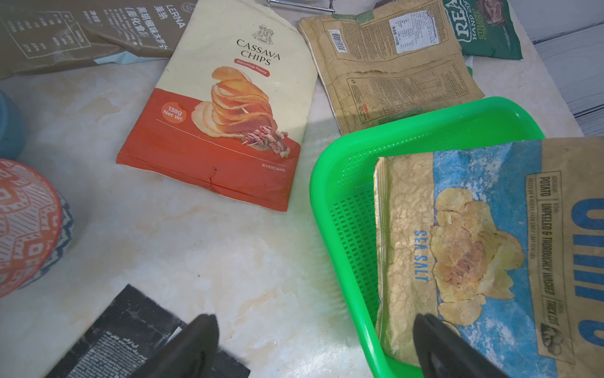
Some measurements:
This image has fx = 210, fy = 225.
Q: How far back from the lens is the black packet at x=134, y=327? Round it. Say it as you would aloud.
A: Twenty-one centimetres
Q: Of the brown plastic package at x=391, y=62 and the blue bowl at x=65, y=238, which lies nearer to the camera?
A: The blue bowl
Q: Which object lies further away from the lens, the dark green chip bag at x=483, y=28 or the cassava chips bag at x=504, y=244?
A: The dark green chip bag
